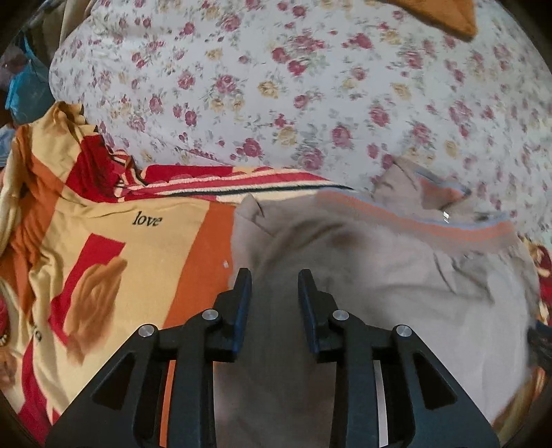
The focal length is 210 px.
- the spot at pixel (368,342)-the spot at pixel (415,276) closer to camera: The spot at pixel (368,342)
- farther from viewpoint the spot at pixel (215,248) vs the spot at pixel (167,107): The spot at pixel (167,107)
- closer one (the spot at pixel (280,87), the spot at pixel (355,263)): The spot at pixel (355,263)
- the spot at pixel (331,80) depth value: 205 mm
